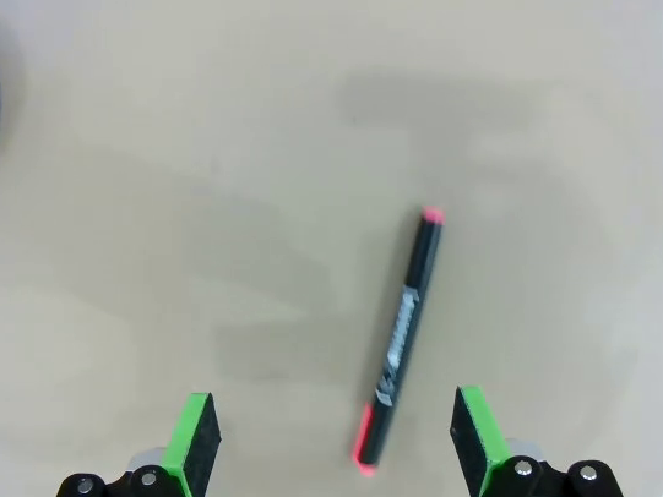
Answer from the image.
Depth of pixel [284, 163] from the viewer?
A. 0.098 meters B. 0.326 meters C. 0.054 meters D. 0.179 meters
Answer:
D
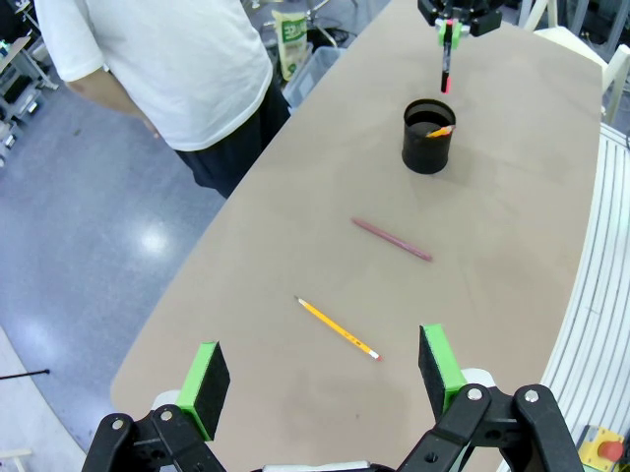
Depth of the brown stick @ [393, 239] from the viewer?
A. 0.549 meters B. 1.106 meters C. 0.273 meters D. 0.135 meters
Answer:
A
